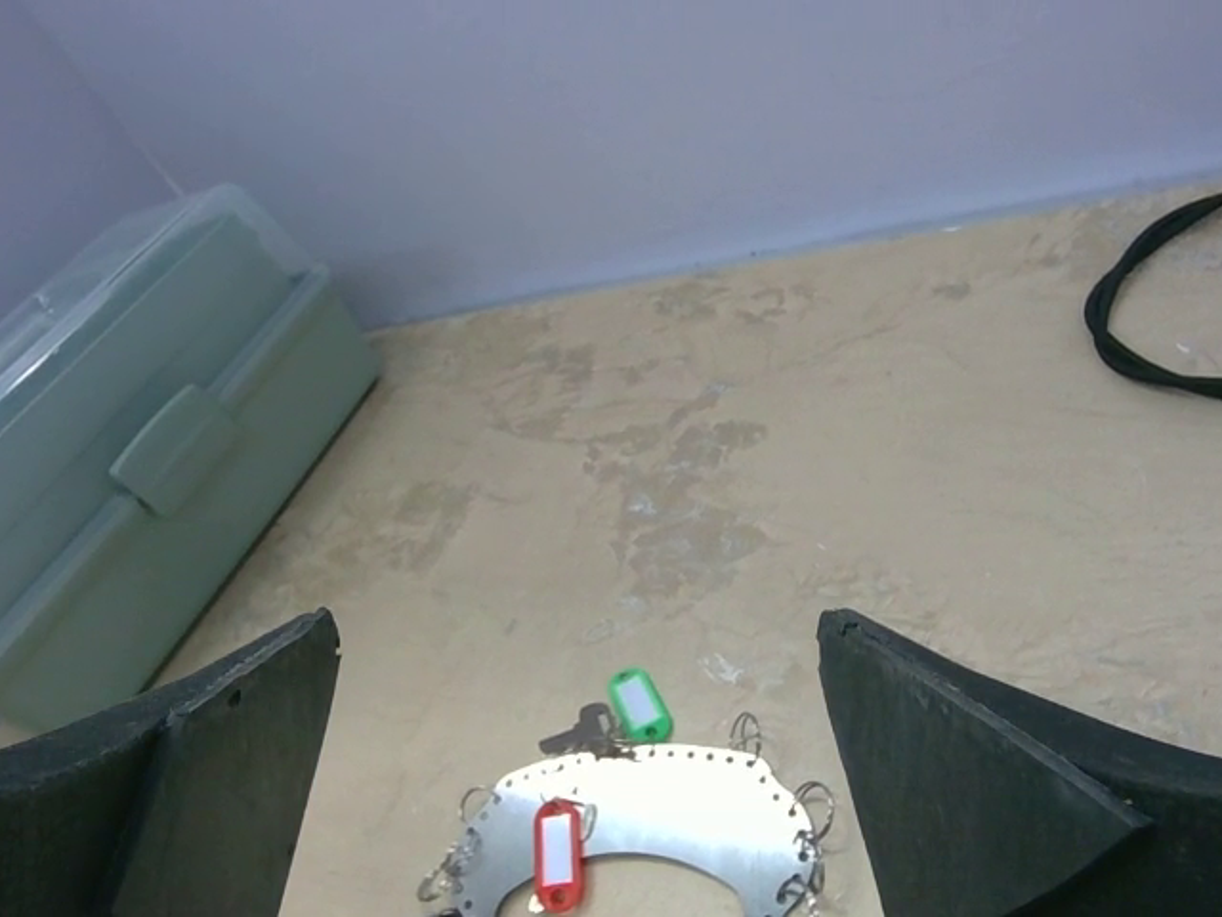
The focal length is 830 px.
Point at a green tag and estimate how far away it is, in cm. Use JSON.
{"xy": [636, 702], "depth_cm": 41.9}
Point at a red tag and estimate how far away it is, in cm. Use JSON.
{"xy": [558, 822], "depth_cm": 38.7}
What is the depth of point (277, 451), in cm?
68.4
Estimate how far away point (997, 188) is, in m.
0.564
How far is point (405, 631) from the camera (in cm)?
53.3
